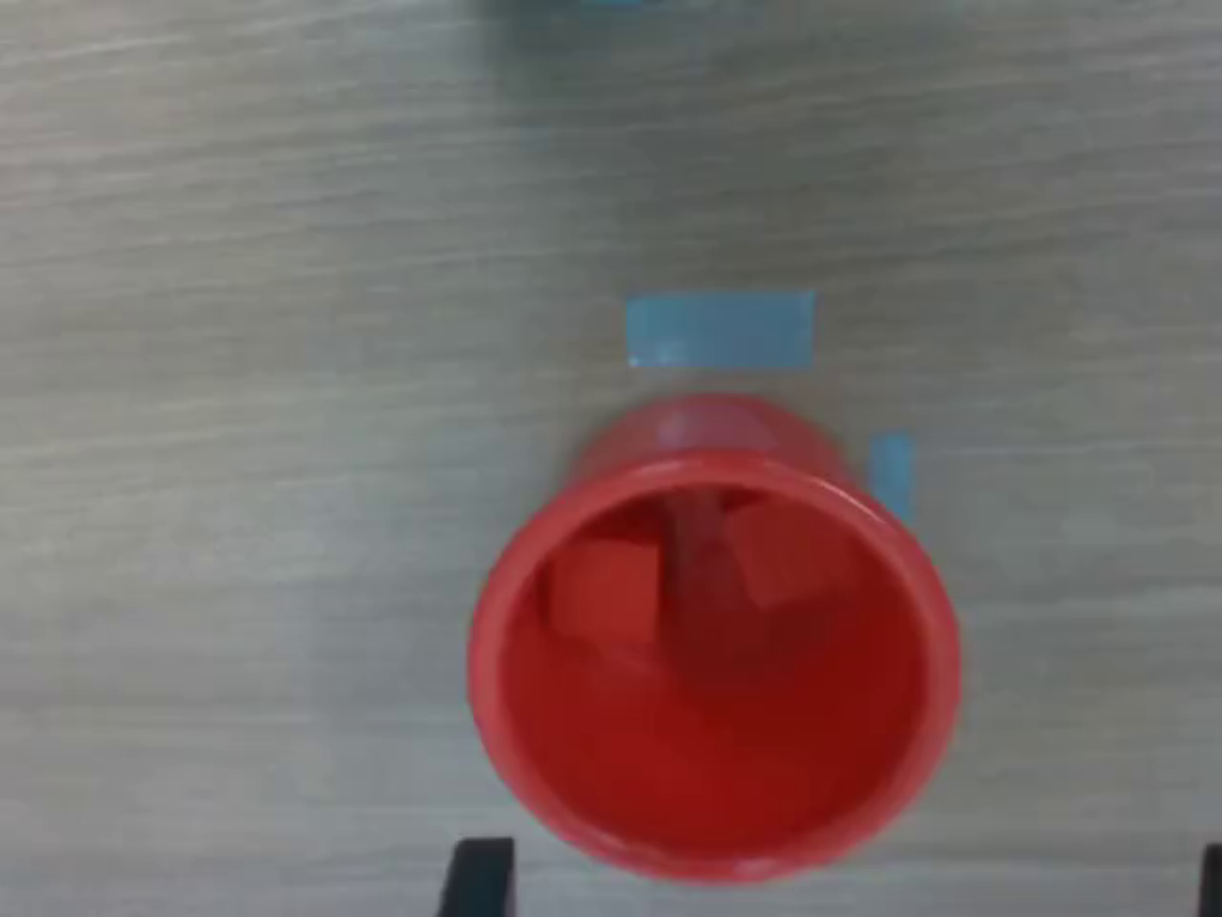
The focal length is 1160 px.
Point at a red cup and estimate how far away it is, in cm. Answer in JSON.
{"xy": [715, 648], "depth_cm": 29.8}
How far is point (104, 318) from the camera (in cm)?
28.4
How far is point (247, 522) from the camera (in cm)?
30.1
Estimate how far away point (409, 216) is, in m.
0.271
